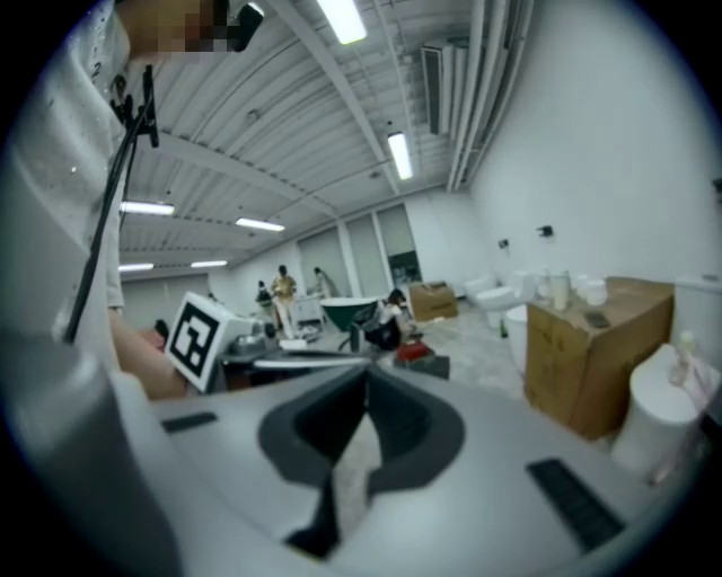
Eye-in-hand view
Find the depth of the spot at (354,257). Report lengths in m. about 4.50 meters
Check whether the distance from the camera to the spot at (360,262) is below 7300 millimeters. yes
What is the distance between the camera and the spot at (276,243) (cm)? about 504 centimeters
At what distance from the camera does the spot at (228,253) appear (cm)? about 472 centimeters
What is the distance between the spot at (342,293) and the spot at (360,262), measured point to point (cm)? about 102 centimeters
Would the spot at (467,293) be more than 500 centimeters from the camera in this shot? no
